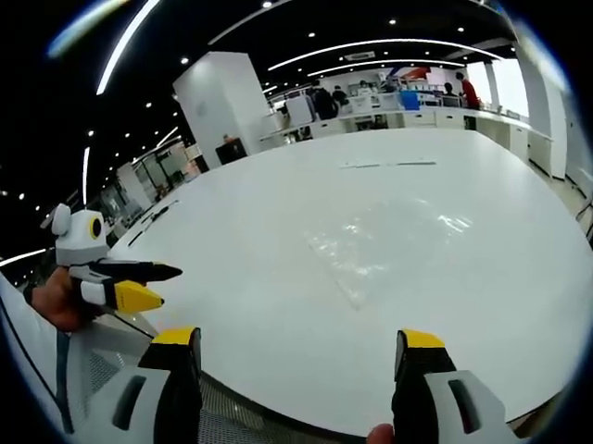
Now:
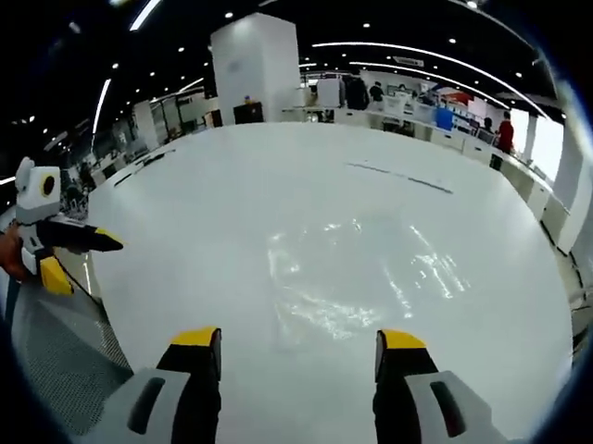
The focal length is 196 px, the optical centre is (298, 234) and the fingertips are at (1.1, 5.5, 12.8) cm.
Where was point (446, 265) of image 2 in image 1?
[461, 223]
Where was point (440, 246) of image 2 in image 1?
[448, 209]
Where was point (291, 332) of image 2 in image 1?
[357, 293]
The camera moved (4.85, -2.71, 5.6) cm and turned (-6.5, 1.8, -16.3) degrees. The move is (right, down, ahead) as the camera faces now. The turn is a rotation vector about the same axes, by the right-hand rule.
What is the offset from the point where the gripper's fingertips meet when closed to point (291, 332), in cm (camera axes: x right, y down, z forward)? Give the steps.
Same point in image 1: (357, 293)
Lens distortion: small
Without the rotation = (357, 293) rotated by (6.5, -1.8, 16.3) degrees = (334, 282)
Shift in y = 282 − 332 = -50 px
Pixels from centre = 282 − 234 = 48 px
Depth = (focal length × move down − pixels from centre × move ahead) / shift = (196 × (-2.71) − 48 × 5.6) / (-50) = (-531.16 − 268.8) / (-50) = -799.96 / (-50) = 16.0 cm
Right of the camera ≈ -0.6 cm
Down from the camera ≈ 8.8 cm
Offset = (right, down, depth) − fingertips = (-0.6, 8.8, 16.0) − (1.1, 5.5, 12.8) = (-1.7, 3.3, 3.2) cm
If I closed now, would that point be between the fingertips? no
